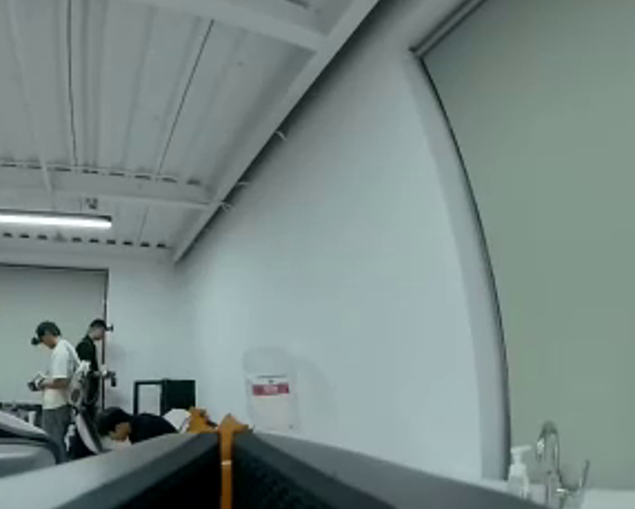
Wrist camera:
Prompt: How far away from the viewer does the spot at (414, 376) sit?
Response: Maybe 1.26 m.

Prompt: Tell me how far it is between the spot at (434, 54) and the spot at (414, 376).
Response: Best guess: 1.41 m.

Prompt: Which is at less depth: the spot at (300, 134) or the spot at (418, 176)?
Response: The closer one is the spot at (418, 176).

Prompt: What's the length of the vector from the spot at (65, 307) to the spot at (418, 176)?
Response: About 4.46 m apart.

Prompt: The spot at (200, 1) and the spot at (254, 212): which one is nearer to the camera?
Response: It's the spot at (200, 1).

